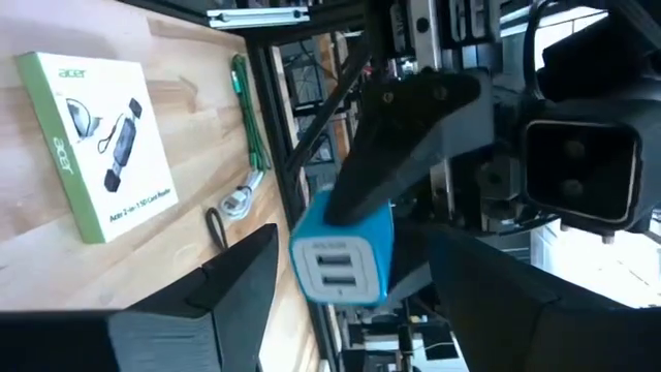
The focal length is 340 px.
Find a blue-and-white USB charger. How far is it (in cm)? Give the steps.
Position in the image: (341, 253)
Edges: (291, 242), (391, 255)
Span in pixels = sqrt((391 - 291)^2 + (255 - 242)^2) = 101 px
Real span ≈ 3.5 cm
Distance from the camera = focal length * real span / span in pixels = 340 * 3.5 / 101 = 11.8 cm
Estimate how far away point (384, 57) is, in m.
0.169
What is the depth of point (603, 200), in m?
0.140
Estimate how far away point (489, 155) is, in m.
0.161
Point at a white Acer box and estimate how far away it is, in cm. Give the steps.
Position in the image: (88, 91)
Edges: (76, 57), (138, 224)
Span in pixels = sqrt((138 - 76)^2 + (224 - 57)^2) = 178 px
Real span ≈ 11.4 cm
Distance from the camera = focal length * real span / span in pixels = 340 * 11.4 / 178 = 21.8 cm
